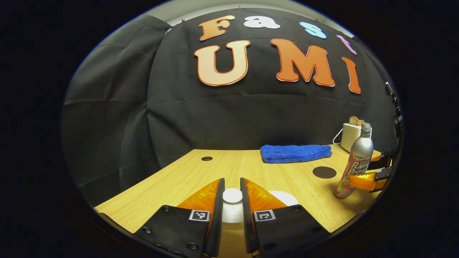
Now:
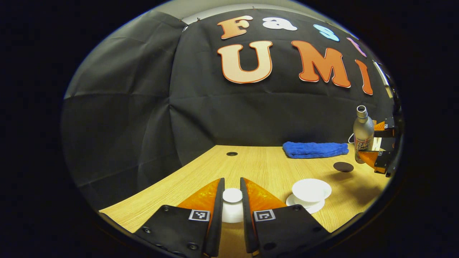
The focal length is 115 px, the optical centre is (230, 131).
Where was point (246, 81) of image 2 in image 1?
[221, 83]
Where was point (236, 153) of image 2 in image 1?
[211, 158]
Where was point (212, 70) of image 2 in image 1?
[189, 73]
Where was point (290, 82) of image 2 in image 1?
[267, 83]
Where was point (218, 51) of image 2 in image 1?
[195, 53]
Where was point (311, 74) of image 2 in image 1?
[290, 74]
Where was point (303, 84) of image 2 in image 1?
[281, 84]
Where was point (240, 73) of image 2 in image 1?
[215, 75]
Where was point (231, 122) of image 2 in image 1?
[206, 126]
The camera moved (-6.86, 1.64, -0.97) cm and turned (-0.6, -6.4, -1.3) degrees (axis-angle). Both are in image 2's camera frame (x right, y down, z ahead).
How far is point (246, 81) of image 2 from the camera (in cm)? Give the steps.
In image 1: (221, 83)
Lens distortion: too large to triangulate
Depth ≈ 57.4 cm
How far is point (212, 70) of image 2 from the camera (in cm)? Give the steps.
In image 1: (189, 73)
Lens distortion: too large to triangulate
Depth ≈ 59.3 cm
